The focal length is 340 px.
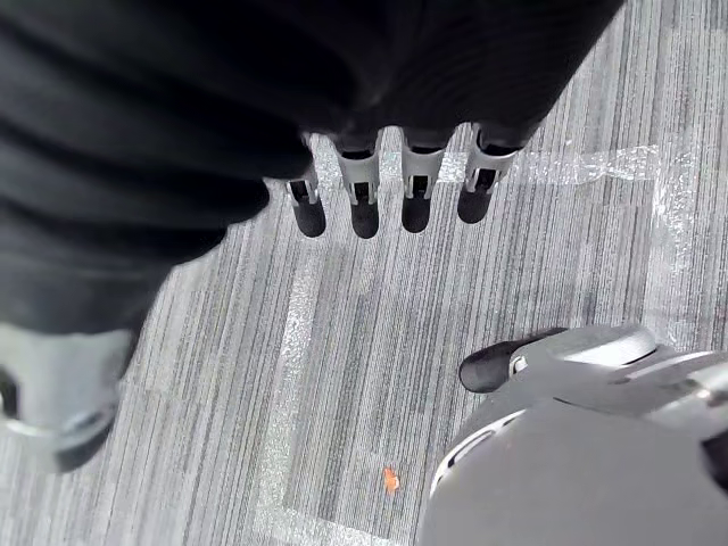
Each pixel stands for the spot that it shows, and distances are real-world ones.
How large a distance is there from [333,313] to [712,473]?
53.1 cm

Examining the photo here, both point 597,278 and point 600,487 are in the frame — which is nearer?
point 600,487

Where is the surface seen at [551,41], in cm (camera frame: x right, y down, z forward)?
(3.5, -4.4, 6.1)

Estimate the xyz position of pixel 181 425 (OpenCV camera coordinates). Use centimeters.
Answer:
(-33.7, 27.3, 67.0)

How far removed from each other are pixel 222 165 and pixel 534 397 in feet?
0.71

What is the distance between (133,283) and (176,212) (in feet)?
0.07

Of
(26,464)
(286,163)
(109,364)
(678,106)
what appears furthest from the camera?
(26,464)

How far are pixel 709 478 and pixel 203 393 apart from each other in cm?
70.8

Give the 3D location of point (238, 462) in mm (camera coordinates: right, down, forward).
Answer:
(-212, 322, 627)

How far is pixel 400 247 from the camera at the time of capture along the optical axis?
59.7 cm

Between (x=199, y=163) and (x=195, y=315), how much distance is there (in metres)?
0.71

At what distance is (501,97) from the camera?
0.242ft

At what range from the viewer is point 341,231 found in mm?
634

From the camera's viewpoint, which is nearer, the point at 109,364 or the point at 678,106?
the point at 109,364

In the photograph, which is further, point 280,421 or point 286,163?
point 280,421

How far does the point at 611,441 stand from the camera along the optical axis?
0.14 m

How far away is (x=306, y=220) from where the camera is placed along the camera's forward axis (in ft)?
0.52

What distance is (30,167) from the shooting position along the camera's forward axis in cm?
5.3

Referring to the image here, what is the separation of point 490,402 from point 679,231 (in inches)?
18.52

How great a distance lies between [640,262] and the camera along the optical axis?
0.50 m

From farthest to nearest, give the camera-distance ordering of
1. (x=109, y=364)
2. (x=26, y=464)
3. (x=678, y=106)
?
1. (x=26, y=464)
2. (x=678, y=106)
3. (x=109, y=364)

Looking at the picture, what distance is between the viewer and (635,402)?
0.15 metres

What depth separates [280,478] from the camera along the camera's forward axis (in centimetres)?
60.2
